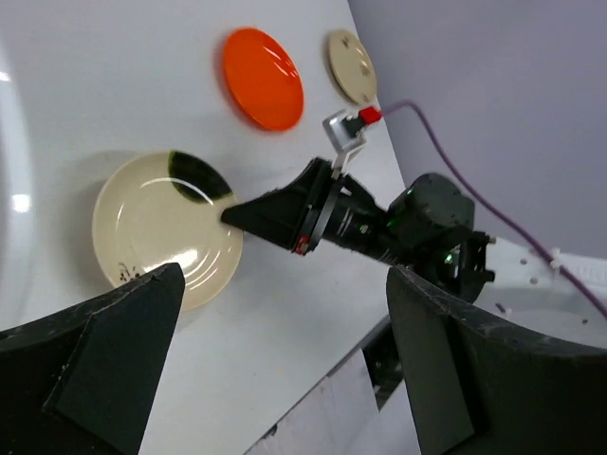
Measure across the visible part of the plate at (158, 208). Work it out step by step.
Real size ≈ 14.9 cm
Edges: (97, 201), (241, 252)
Size in the image = √((241 − 97)² + (252 − 201)²) = 153 px
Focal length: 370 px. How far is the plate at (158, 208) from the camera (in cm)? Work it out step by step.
Distance from the camera = focal length × real size ÷ size in the image = 370 × 14.9 ÷ 153 = 36.0 cm
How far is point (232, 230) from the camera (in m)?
0.400
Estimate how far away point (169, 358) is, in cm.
37.3
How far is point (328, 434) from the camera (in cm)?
51.6
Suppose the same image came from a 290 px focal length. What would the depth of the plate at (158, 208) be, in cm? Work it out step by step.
Distance from the camera = focal length × real size ÷ size in the image = 290 × 14.9 ÷ 153 = 28.2 cm
